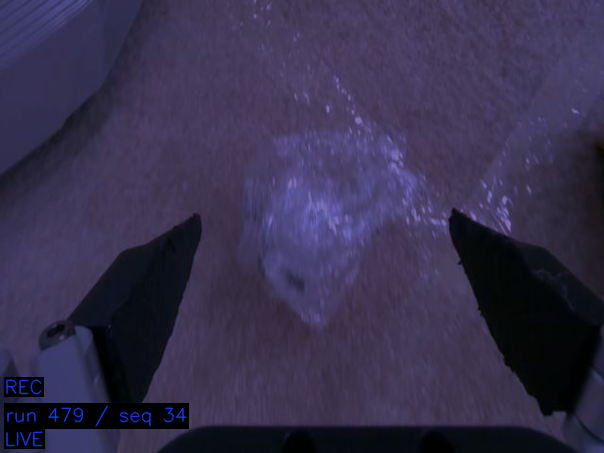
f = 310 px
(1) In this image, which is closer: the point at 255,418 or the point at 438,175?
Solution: the point at 255,418
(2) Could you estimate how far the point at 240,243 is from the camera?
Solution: ~237 mm
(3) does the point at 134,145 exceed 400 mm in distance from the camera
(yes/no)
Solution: no
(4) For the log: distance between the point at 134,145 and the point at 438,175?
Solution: ~247 mm
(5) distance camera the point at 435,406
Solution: ~223 mm
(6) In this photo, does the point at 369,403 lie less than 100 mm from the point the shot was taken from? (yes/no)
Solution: no
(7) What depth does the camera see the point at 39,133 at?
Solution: ~208 mm
